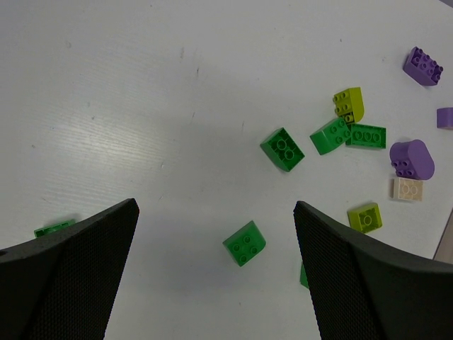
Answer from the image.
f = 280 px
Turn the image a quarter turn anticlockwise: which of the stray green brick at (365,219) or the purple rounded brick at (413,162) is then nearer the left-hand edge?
the purple rounded brick
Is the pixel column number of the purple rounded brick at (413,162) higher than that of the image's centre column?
yes
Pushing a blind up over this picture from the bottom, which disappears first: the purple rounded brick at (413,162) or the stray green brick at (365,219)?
the stray green brick
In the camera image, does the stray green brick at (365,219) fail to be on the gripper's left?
yes
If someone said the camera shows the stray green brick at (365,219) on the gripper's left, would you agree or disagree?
disagree
